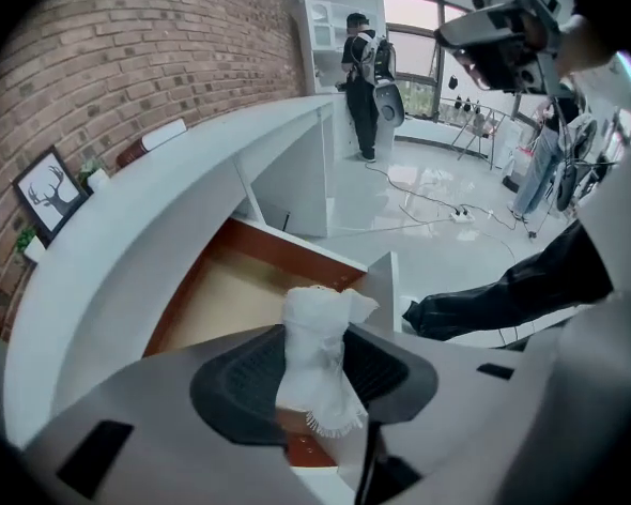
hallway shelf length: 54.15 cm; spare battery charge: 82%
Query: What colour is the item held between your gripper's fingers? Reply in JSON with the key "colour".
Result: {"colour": "white"}
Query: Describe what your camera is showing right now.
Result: A gripper is holding a crumpled white cloth or tissue over an open drawer in a curved white desk, with a brick wall to the left and people standing in a bright room beyond.
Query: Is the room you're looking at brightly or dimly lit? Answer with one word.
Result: Brightly
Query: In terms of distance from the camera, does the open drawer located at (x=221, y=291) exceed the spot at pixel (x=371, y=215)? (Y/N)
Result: N.
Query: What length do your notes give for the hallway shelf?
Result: The hallway shelf is listed as 54.15 cm long.
